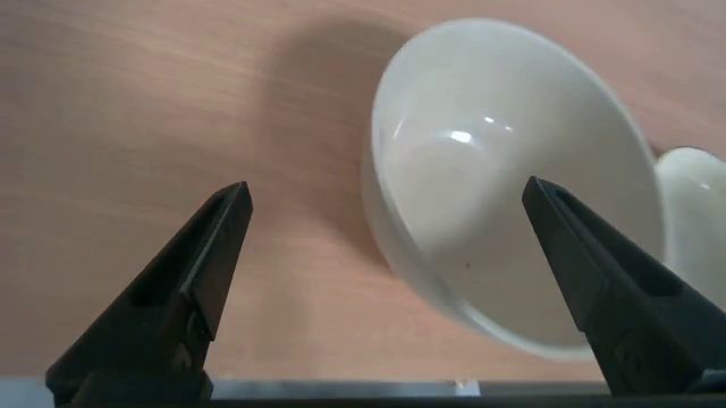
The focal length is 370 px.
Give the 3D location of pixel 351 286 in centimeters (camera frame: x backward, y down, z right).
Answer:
(-17.5, 3.7, -0.4)

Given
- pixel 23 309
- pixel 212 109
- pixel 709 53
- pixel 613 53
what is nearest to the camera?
pixel 23 309

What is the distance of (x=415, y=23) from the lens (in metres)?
0.21

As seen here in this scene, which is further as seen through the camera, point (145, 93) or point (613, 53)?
point (613, 53)

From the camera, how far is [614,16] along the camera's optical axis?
31.0 centimetres

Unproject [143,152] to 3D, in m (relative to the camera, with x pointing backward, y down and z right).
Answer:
(-0.157, -0.024, -0.093)

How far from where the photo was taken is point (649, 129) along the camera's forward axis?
267mm

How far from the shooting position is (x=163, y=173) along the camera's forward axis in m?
0.16

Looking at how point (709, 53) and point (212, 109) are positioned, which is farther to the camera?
point (709, 53)

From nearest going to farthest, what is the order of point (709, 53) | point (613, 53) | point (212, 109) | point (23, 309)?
1. point (23, 309)
2. point (212, 109)
3. point (613, 53)
4. point (709, 53)

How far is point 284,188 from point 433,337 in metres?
0.11

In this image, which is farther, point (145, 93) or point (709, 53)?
point (709, 53)

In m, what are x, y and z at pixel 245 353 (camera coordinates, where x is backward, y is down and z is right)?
(-0.154, 0.061, -0.048)

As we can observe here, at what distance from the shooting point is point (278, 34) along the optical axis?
190 millimetres

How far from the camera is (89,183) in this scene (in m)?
0.15

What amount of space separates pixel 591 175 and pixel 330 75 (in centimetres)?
14.0

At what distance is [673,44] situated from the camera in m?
0.34

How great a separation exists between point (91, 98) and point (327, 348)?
0.15 metres

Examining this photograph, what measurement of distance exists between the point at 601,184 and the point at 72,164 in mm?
233

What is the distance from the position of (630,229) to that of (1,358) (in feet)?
0.83

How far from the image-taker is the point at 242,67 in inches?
7.15

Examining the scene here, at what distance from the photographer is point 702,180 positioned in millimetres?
268

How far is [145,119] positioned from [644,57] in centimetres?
37.7
